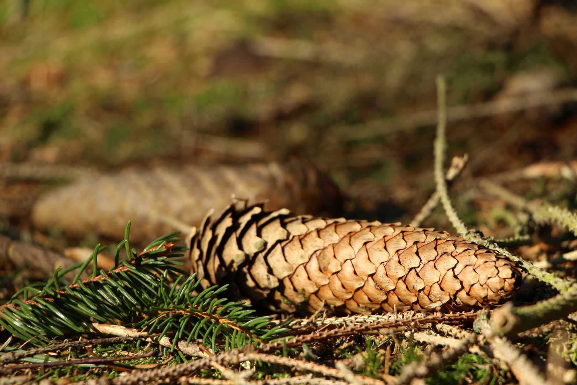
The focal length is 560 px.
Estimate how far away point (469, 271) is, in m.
0.178
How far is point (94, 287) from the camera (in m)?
0.195
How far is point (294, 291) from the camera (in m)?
0.210
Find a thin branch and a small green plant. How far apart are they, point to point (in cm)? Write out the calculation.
Thin branch: pixel (453, 215), depth ≈ 20.4 cm
Small green plant: pixel (372, 359), depth ≈ 17.5 cm
Gap across the image ≈ 5.5 cm
Depth gap = 20.4 - 17.5 = 2.9 cm
Total distance = √(gap across the image² + depth gap²) = √(5.5² + 2.9²) = 6.2 cm
